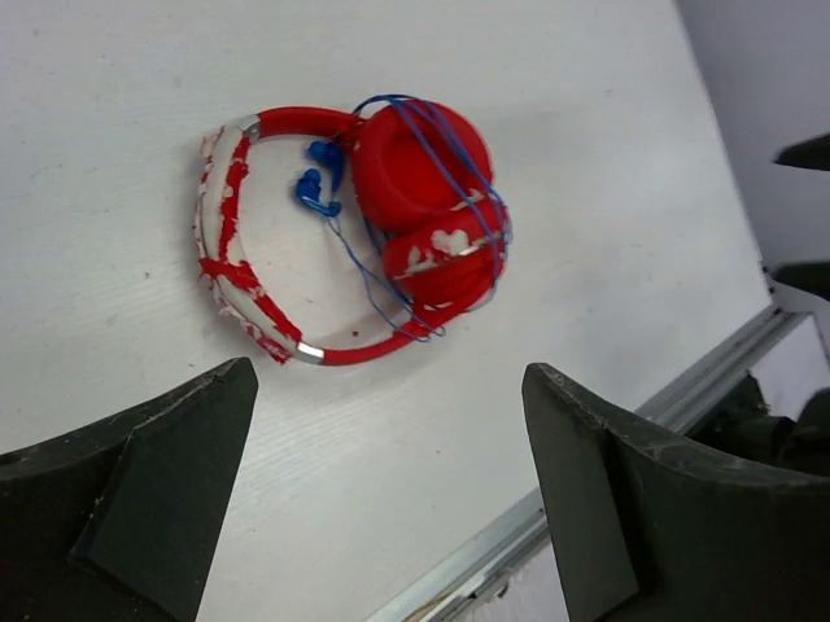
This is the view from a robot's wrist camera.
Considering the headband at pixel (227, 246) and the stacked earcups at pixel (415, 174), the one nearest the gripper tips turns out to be the headband.
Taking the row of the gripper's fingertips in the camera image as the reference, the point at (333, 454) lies below it.
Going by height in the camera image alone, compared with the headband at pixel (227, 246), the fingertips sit lower.
